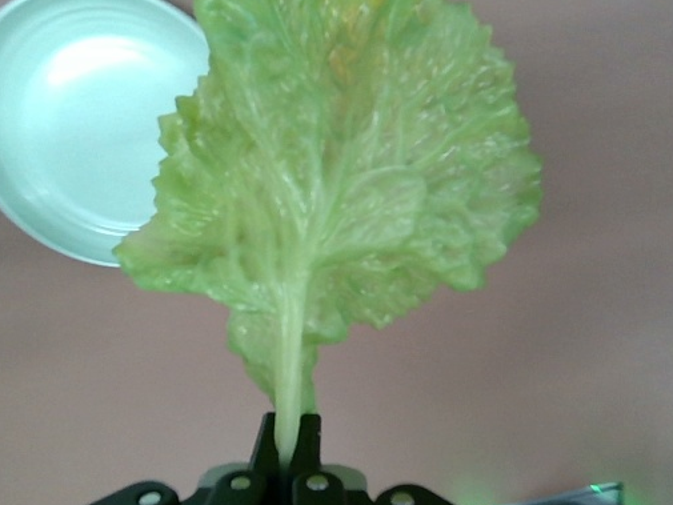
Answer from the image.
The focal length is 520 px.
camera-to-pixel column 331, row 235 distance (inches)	5
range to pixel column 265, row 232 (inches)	5
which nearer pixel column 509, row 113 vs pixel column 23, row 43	pixel column 509, row 113
